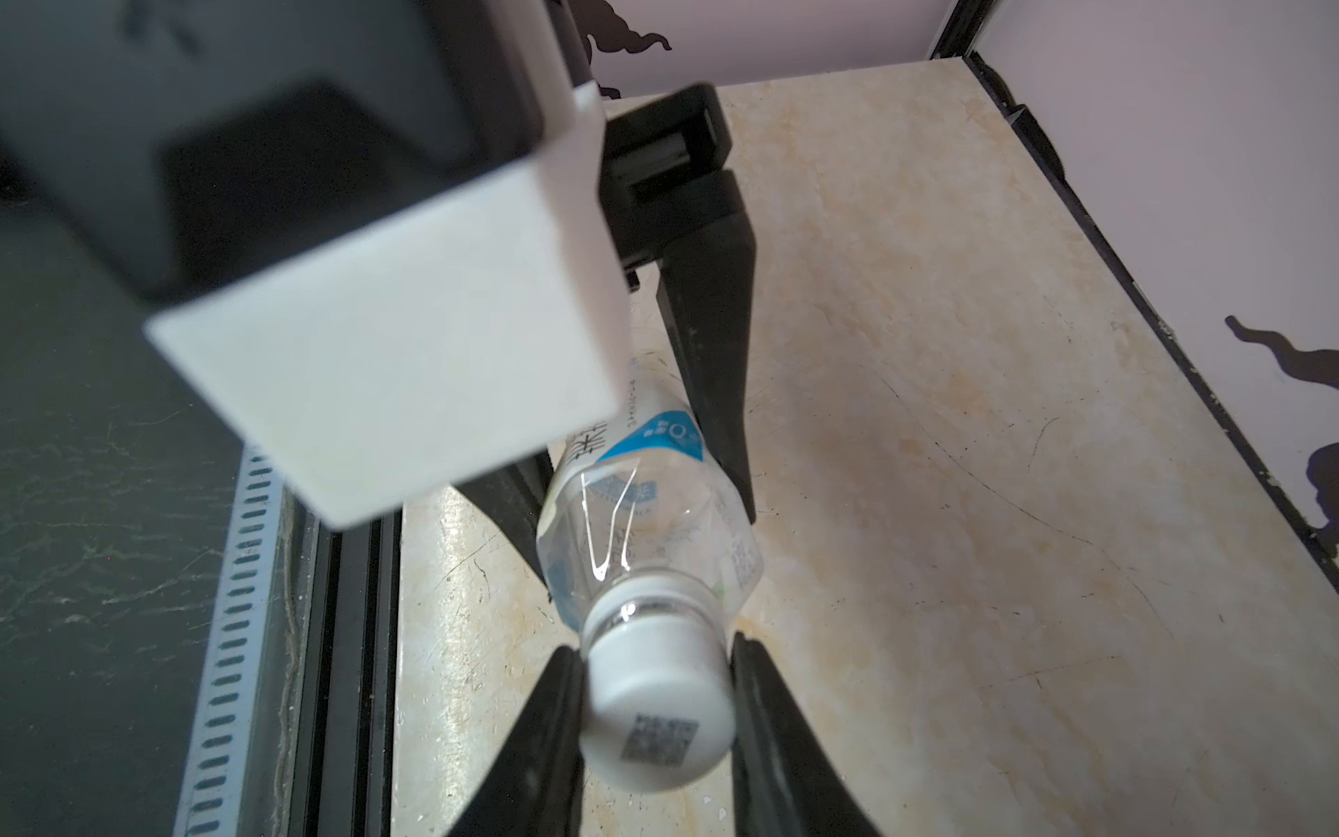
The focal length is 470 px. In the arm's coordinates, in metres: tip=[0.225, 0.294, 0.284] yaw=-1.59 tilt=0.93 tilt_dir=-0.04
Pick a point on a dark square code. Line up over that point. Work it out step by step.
Dark square code: at (656, 738)
Spot straight below the gripper: (656, 670)
Gap right in the image ~ 0.000 m
Gap up in the image ~ -0.010 m
Image right, in the arm's axes = (cos(yaw), sin(yaw)) = (cos(-1.59), sin(-1.59)) = (-0.019, -1.000)
Image up, in the arm's axes = (-sin(yaw), cos(yaw)) = (1.000, -0.019)
Move = gap right * image right + gap up * image up = 0.000 * (-0.019, -1.000) + (-0.010) * (1.000, -0.019) = (-0.010, 0.000) m
Target = tip + move = (0.225, 0.294) + (-0.010, 0.000) = (0.215, 0.294) m
Distance to move = sqrt((-0.010)**2 + 0.000**2) = 0.010 m
Lined up before moving (within 0.02 m)? 0.010 < 0.02, so yes
